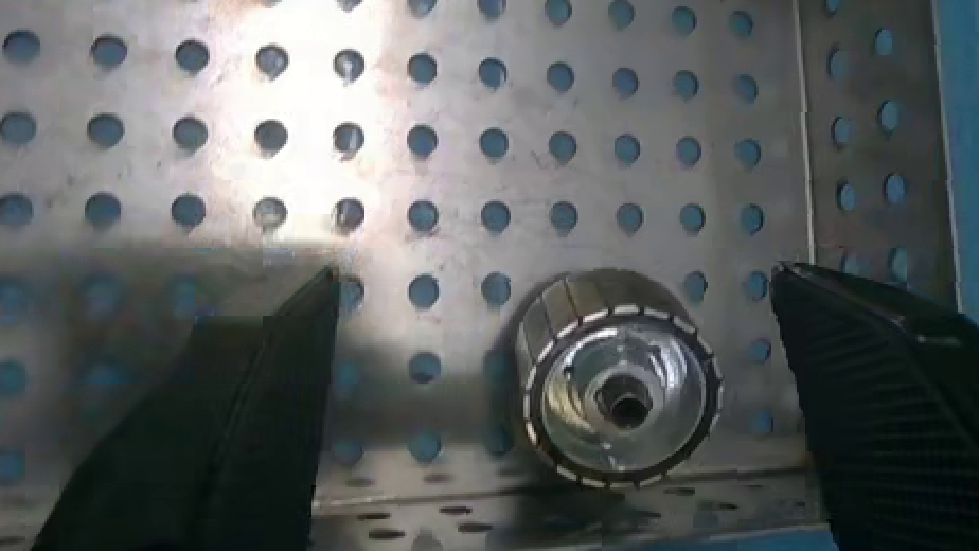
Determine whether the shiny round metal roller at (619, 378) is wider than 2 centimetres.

Yes

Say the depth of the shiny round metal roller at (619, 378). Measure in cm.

15.4 centimetres

